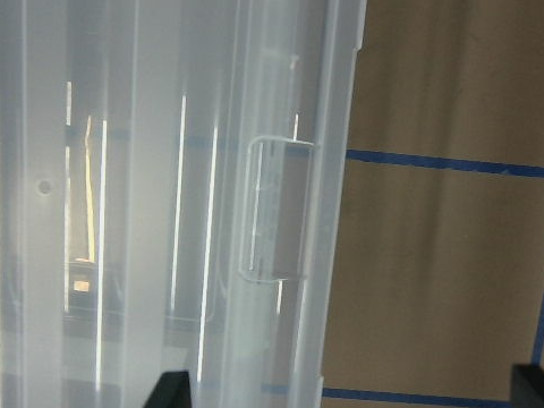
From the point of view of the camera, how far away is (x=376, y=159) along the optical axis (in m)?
0.472

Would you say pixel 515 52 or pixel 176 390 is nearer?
pixel 176 390

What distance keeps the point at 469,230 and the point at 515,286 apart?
72 millimetres

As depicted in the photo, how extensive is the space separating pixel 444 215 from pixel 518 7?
19.4 cm

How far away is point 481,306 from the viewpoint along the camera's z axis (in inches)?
19.59

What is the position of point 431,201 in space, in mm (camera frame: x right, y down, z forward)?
(147, -3, 478)

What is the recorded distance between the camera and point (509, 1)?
0.438m

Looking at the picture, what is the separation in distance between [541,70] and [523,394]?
0.397 m

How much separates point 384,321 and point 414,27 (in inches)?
10.73

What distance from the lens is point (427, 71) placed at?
1.489ft

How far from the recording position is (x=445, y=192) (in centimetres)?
47.6

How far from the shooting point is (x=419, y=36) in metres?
0.448

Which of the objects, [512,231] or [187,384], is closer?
[187,384]

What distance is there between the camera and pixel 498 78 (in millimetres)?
452

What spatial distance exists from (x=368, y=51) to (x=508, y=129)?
0.475ft

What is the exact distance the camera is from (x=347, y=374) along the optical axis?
0.518 m

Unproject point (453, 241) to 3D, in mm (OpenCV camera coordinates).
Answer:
(170, 36, 485)

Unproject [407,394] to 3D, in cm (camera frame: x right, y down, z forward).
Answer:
(13.5, 19.0, 52.1)

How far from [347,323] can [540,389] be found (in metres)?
0.388

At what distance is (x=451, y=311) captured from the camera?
0.500 metres

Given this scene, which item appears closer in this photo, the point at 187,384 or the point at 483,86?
the point at 187,384
